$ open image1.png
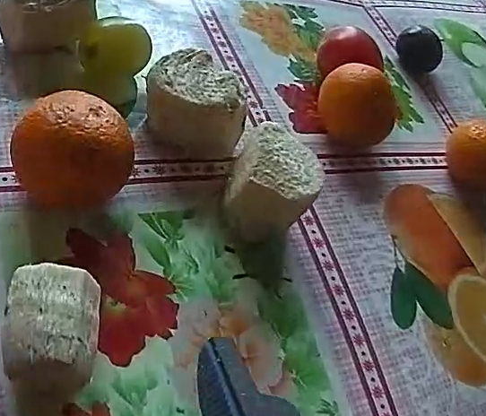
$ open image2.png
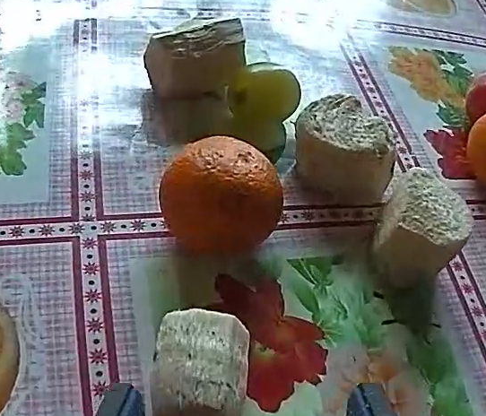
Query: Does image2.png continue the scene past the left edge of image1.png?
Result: Yes.
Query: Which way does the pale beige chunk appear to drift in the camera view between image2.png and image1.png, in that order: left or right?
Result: Left.
